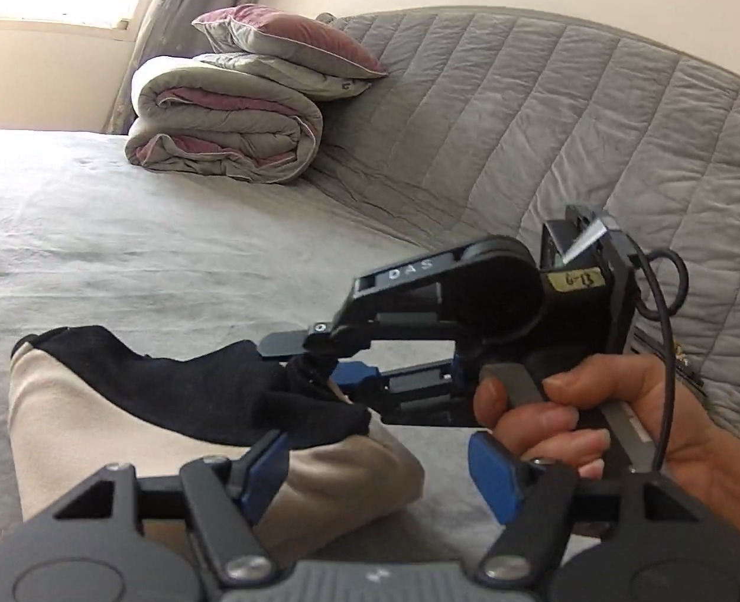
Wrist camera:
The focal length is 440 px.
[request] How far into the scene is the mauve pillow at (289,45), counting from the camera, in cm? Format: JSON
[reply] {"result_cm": 97.4}
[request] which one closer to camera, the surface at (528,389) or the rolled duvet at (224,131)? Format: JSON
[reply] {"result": "surface at (528,389)"}
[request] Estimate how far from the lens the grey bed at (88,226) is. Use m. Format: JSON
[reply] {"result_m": 0.516}
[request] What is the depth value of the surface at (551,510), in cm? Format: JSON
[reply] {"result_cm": 7.2}
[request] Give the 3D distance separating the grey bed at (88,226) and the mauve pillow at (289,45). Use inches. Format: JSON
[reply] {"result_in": 28.8}
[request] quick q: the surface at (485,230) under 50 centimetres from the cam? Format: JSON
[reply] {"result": false}
